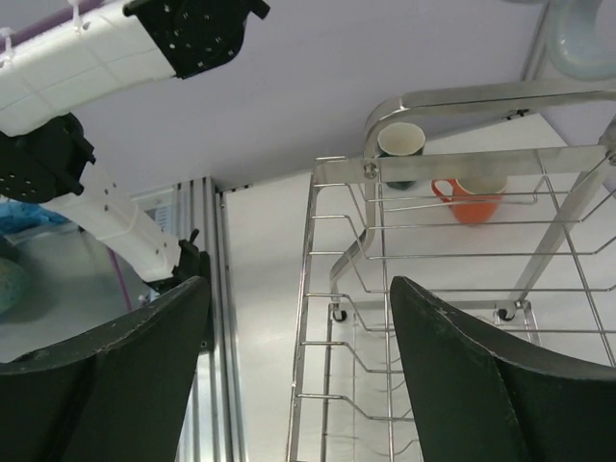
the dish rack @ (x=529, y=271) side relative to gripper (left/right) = right
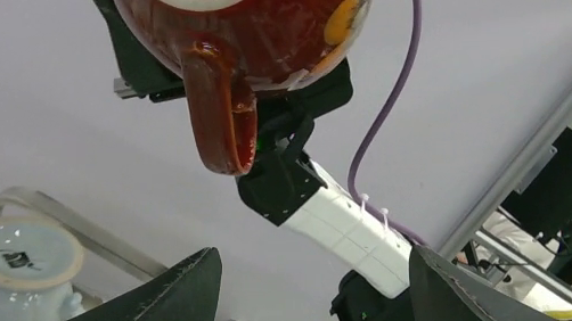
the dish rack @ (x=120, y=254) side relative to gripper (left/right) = left
